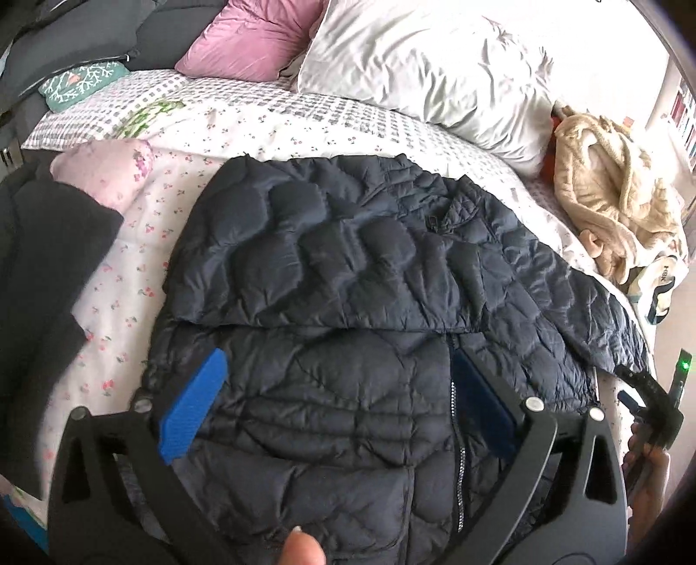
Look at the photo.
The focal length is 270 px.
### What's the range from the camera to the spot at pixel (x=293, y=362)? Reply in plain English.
The spot at pixel (x=293, y=362) has a depth from the camera of 20.5 centimeters.

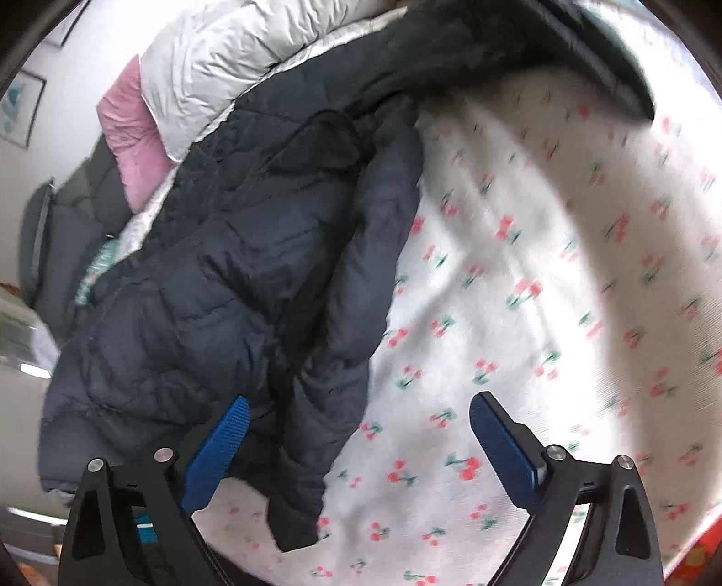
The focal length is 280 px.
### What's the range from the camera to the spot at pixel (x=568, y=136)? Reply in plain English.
The spot at pixel (x=568, y=136) has a depth from the camera of 12.1 centimeters.

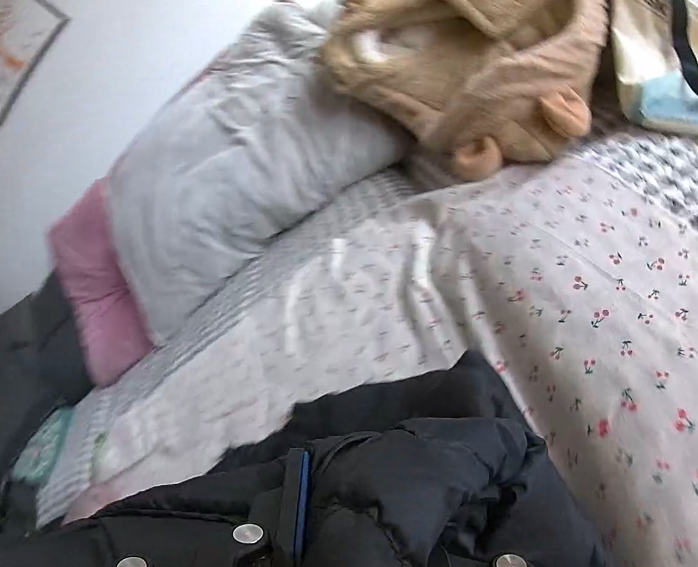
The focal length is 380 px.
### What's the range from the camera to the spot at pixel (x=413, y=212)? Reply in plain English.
The spot at pixel (x=413, y=212) has a depth from the camera of 57.5 centimeters.

